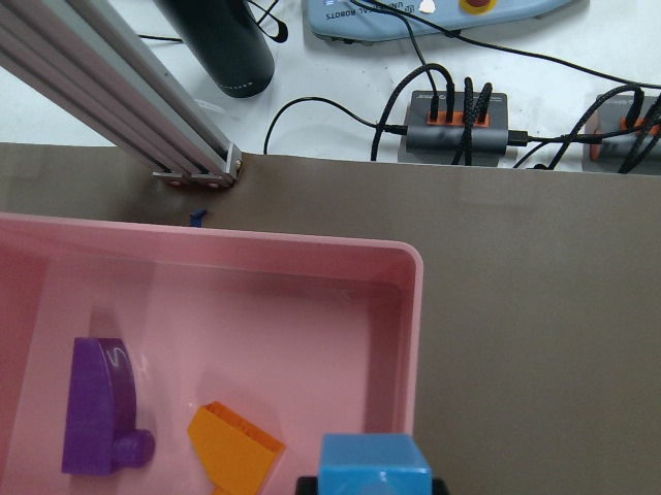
Prompt: camera to the surface at <321, 319> distance pls
I need it in cm. Leave out the unit.
Response: 36.3

Prompt: Depth to the surface at <606, 89>, please. I need it in cm. Leave out the unit.
Response: 47.3

Prompt: How much distance lies between the surface at <336, 46> and the surface at <166, 321>, point to point, in cm? Leave out the unit.
Response: 34.9

